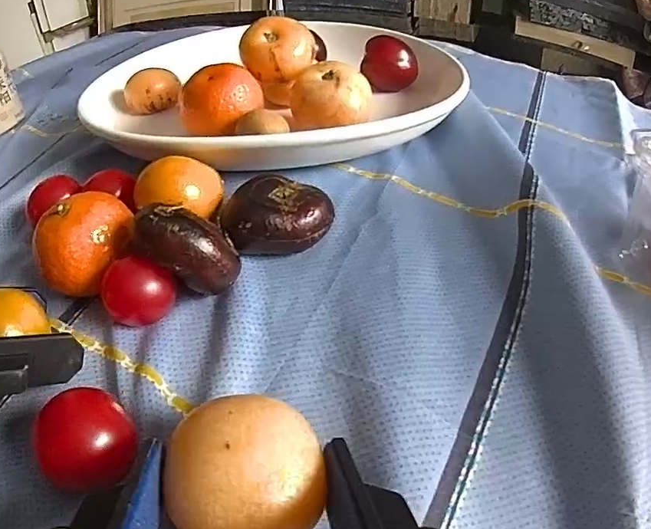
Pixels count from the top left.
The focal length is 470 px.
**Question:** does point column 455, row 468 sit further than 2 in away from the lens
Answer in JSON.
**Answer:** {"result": true}

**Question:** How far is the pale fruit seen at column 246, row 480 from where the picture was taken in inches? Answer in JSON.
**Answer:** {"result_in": 3.7}

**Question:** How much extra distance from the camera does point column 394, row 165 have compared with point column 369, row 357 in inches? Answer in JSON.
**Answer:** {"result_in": 3.8}

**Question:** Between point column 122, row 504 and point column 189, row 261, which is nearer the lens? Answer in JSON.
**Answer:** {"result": "point column 122, row 504"}

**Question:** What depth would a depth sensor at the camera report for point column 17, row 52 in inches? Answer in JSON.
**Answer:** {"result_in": 45.8}

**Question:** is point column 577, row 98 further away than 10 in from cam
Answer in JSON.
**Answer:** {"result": true}

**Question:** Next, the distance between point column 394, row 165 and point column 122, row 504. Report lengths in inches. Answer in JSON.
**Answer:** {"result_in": 8.4}

